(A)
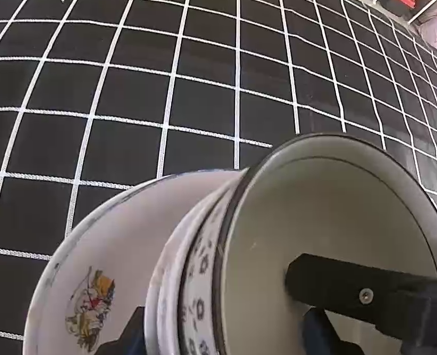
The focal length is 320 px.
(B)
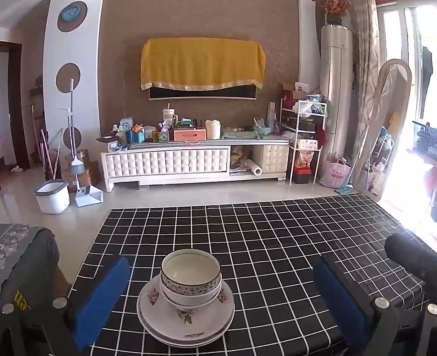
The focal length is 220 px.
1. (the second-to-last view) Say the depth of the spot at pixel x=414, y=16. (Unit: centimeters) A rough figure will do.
148
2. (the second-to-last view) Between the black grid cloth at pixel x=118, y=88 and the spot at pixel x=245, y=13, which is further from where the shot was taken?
spot at pixel x=245, y=13
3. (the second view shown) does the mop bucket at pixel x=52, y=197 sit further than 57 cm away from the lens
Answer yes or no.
yes
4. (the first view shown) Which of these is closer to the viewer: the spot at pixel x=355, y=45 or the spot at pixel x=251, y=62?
spot at pixel x=251, y=62
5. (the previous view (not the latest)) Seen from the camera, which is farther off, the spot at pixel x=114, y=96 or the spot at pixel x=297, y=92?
spot at pixel x=297, y=92
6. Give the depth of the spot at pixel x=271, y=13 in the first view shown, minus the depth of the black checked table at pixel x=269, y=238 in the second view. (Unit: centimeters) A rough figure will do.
-36
